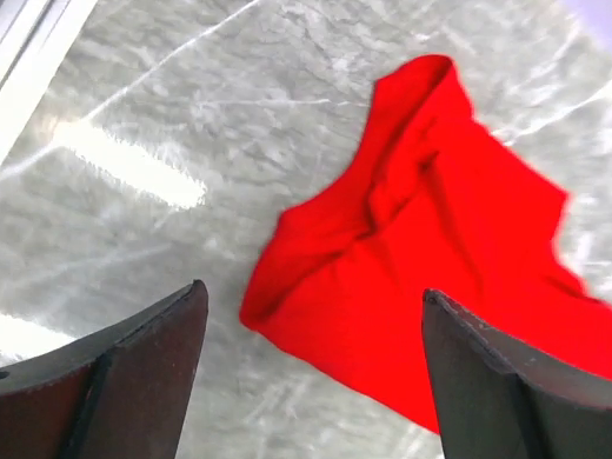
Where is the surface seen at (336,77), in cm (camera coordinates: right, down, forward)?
(2.3, -11.4, 34.9)

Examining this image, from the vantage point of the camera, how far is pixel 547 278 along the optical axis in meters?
0.403

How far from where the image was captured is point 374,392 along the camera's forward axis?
36.9cm

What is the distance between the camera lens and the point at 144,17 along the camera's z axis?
30.3 centimetres

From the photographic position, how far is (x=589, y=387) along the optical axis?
70mm

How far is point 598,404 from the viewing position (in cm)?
5.9

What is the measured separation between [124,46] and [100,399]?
0.272 meters

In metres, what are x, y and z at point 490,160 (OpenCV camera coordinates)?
(0.153, -0.057, 0.374)

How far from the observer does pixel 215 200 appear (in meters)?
0.323

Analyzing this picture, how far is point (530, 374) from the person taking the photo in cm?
7.8

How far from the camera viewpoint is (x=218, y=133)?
0.322 metres

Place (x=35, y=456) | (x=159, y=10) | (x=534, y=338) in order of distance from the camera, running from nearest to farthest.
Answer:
(x=35, y=456) < (x=159, y=10) < (x=534, y=338)

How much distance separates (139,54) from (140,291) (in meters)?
0.153

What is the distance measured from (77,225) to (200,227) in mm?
76

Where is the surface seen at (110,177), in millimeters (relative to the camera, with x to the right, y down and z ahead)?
(-124, -33, 300)

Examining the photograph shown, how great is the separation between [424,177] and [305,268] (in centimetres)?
11.6

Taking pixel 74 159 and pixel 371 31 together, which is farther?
pixel 371 31

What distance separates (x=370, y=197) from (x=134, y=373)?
0.877 ft

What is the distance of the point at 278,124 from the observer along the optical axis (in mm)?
336

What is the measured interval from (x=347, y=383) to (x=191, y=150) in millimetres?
212

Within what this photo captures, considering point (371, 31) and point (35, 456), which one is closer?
point (35, 456)

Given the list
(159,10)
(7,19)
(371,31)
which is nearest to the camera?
(7,19)
